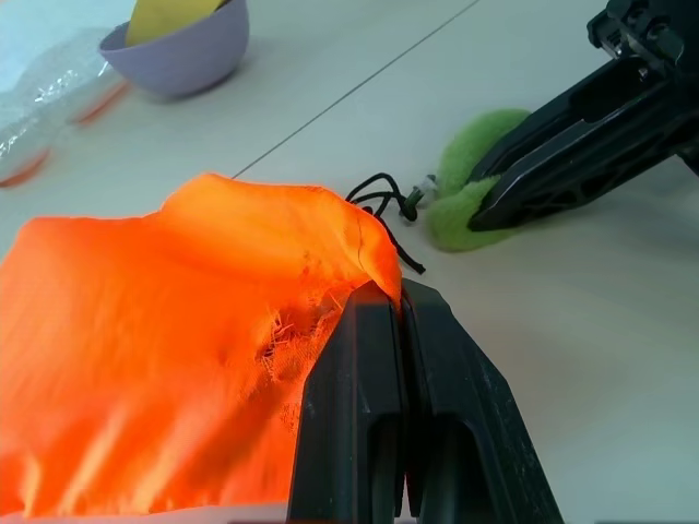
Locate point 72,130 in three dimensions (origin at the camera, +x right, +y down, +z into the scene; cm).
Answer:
(-27.4, -13.2, 42.3)

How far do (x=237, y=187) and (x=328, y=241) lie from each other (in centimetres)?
4.0

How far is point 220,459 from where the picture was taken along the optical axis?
10.8 centimetres

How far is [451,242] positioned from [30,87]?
17.14 inches

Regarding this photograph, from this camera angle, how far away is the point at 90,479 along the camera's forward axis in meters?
0.120

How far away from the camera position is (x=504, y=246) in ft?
0.567

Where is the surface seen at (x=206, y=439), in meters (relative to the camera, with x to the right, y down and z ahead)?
(-0.036, 0.045, 0.109)

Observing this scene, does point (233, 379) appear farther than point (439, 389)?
Yes

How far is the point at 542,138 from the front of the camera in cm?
15.9

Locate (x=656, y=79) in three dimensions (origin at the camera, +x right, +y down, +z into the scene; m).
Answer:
(0.096, -0.058, 0.132)

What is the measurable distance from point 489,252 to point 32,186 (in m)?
0.375

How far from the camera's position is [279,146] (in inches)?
11.15

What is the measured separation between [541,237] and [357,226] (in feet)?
0.335

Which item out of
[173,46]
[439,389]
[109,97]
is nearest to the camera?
[439,389]

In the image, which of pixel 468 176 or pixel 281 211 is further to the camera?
pixel 468 176

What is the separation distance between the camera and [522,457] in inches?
2.25

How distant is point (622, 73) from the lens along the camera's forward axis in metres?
0.146

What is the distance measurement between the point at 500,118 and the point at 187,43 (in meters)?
0.263

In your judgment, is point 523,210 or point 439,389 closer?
point 439,389

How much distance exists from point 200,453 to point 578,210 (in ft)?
0.530

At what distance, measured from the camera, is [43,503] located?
0.402 ft

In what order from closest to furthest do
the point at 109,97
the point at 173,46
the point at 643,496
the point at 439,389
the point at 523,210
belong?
the point at 439,389 → the point at 643,496 → the point at 523,210 → the point at 173,46 → the point at 109,97

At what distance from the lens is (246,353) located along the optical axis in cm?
11.5
